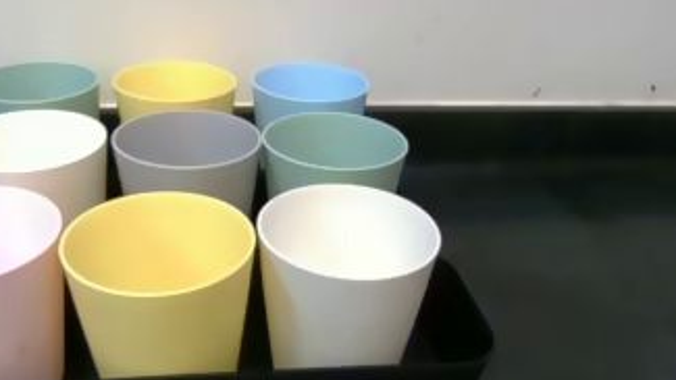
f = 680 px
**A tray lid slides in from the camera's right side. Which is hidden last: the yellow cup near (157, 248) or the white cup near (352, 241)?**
the yellow cup

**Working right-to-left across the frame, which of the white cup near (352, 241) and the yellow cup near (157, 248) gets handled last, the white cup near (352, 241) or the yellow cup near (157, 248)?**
the yellow cup

